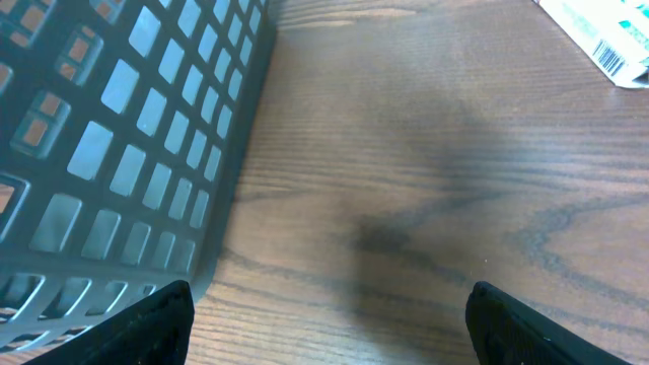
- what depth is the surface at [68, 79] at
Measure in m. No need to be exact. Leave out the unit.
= 0.13
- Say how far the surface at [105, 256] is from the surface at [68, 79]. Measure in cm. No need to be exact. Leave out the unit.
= 8
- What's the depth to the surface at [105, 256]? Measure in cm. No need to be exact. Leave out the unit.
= 15
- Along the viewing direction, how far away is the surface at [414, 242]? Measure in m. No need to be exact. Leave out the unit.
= 0.23
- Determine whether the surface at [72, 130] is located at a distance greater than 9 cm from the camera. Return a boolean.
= True
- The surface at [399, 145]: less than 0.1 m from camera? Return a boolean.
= False
